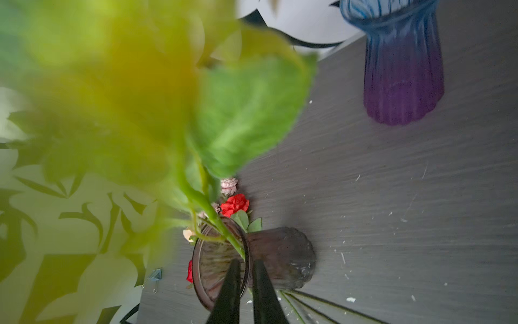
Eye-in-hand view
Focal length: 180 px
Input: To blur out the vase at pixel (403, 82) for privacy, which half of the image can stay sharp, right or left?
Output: Left
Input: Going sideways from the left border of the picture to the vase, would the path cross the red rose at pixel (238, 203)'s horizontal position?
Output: Yes
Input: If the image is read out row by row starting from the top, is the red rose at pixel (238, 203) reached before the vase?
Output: No
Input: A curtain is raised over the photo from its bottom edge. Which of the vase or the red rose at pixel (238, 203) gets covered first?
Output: The red rose
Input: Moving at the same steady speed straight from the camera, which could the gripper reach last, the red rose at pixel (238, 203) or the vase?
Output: The red rose
